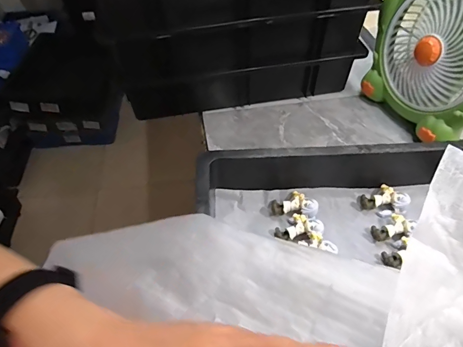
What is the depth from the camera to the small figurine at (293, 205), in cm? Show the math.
Edges: (268, 204), (318, 206)
True size across the view ≈ 7.1 cm
Apparent size = √((318 - 268)² + (206 - 204)²) = 50 px
Focal length ≈ 350 px
Depth = focal length · true size / apparent size = 350 · 7.1 / 50 = 49.7 cm
